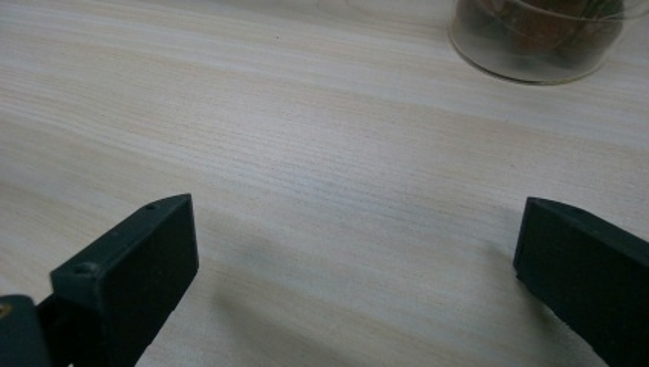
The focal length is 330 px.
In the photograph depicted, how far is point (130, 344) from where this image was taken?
2.45 inches

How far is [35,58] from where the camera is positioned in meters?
0.174

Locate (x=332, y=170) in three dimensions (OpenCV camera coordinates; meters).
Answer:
(0.003, -0.005, 0.120)

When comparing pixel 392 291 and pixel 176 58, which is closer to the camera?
pixel 392 291

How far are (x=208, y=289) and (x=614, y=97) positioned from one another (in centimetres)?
15.9

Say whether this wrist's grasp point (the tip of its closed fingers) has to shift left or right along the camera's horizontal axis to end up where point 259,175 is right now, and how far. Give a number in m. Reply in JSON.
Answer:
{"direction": "left", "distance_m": 0.033}

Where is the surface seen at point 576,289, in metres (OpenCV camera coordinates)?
(0.050, 0.021, 0.066)

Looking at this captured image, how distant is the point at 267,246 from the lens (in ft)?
0.354

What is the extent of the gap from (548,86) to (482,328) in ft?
0.320

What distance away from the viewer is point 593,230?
6.3cm

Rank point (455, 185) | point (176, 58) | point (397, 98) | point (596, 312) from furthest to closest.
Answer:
point (176, 58)
point (397, 98)
point (455, 185)
point (596, 312)

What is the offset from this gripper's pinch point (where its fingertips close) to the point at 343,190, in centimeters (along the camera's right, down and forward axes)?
(-0.2, -0.4, 0.3)

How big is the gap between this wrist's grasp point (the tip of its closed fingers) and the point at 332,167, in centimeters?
1.6

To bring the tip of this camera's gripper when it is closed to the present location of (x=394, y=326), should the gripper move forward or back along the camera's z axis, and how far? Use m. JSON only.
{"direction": "back", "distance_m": 0.020}

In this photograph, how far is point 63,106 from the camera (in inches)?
6.02

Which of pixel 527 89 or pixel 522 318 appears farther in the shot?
pixel 527 89

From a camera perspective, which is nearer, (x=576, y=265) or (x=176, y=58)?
(x=576, y=265)

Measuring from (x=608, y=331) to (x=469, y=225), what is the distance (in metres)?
0.047

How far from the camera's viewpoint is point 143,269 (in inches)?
2.54

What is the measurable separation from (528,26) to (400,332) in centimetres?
10.9

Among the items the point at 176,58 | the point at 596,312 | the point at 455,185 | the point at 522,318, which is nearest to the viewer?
the point at 596,312

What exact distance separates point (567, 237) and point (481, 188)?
0.044m

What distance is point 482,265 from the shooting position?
0.098 m

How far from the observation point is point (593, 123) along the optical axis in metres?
0.119

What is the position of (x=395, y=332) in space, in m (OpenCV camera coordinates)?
(0.020, 0.041, 0.091)

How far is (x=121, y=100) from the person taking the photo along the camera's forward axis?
0.494 ft

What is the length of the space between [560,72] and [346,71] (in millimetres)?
83
